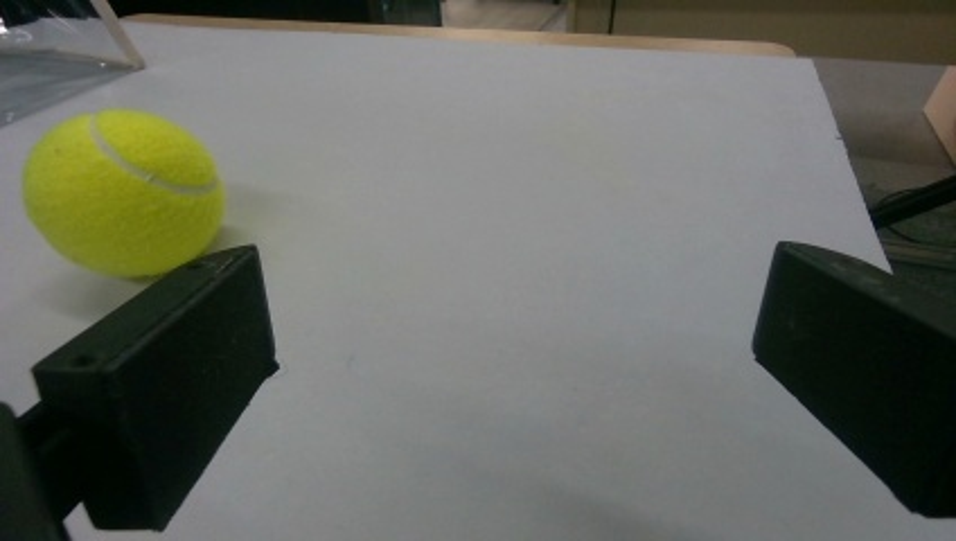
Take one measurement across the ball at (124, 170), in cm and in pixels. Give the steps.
Actual size: about 6.3 cm
Opposite edges: (124, 109), (124, 276)
Size in pixels = 276 - 109 = 167 px
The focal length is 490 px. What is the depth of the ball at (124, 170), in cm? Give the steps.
Depth = focal length * actual size / size in pixels = 490 * 6.3 / 167 = 18.5 cm
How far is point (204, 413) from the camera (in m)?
0.069
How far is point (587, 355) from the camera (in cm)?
16.3
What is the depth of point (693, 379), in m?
0.152
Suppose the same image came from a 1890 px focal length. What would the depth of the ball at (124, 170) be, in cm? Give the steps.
Depth = focal length * actual size / size in pixels = 1890 * 6.3 / 167 = 71.3 cm
